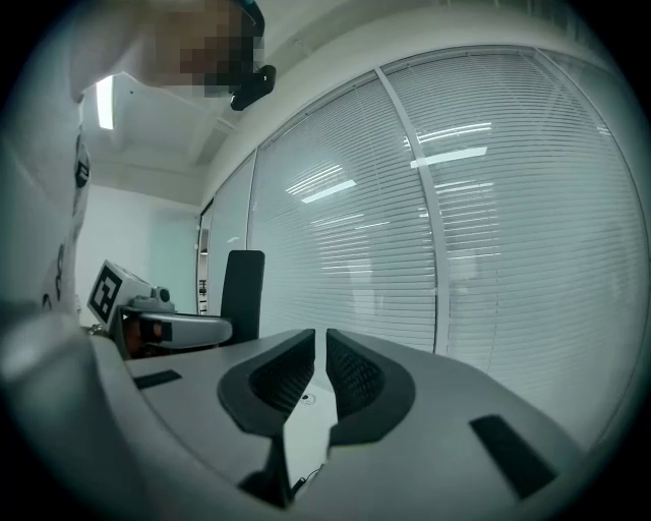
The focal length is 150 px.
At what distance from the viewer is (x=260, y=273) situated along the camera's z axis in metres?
0.16

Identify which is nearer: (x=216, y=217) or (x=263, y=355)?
(x=263, y=355)

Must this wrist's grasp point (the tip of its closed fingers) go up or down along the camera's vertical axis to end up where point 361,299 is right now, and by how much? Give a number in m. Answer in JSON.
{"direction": "down", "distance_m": 0.096}

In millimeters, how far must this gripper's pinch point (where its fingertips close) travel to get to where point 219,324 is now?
100

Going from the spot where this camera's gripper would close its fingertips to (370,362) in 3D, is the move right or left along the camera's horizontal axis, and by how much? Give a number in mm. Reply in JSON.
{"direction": "right", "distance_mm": 29}

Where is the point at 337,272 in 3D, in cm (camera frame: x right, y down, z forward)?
(4.5, 5.7, 58.9)

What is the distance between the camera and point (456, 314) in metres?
0.35

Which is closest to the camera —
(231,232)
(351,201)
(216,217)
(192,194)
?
(351,201)

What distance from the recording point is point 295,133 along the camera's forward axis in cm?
83.5

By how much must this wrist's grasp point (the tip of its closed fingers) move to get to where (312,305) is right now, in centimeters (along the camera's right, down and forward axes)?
(-4.8, 15.6, 53.9)

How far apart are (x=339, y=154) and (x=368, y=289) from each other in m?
0.60

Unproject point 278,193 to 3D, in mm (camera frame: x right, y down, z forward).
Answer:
(-279, -376, 848)

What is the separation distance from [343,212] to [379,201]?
0.486 feet

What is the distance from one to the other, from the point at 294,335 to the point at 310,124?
1.10 meters

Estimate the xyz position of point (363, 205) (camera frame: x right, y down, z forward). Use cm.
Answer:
(14.2, -19.5, 54.4)

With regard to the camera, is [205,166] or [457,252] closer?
[457,252]

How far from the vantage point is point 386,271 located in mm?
485

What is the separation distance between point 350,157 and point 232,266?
65.2 centimetres

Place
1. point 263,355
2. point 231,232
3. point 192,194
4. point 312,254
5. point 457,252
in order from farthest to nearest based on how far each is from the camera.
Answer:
point 192,194 > point 231,232 > point 312,254 > point 457,252 > point 263,355

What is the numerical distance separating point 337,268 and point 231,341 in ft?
1.57

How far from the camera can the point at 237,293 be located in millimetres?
155

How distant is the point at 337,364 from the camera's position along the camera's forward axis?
0.300 ft

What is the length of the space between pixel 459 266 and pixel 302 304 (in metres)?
0.61

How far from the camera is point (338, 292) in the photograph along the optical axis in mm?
582

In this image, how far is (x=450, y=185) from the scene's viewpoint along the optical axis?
37.1cm

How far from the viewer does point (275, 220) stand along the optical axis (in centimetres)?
83.7

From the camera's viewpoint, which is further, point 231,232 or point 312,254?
point 231,232
